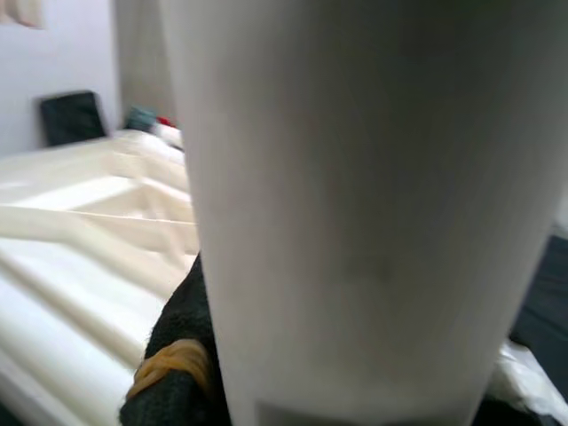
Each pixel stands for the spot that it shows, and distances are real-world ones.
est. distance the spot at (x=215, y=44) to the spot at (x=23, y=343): 10in
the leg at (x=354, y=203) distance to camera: 2in
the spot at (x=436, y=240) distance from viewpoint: 2in
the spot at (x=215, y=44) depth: 2in
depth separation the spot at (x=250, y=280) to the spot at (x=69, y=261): 9in
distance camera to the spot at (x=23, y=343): 9in
